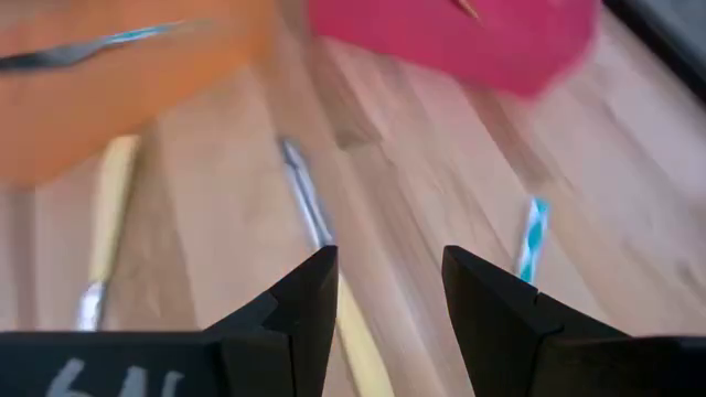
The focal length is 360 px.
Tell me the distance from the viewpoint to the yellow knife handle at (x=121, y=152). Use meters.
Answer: 0.260 meters
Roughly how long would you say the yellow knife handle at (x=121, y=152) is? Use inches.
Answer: 4.3 inches
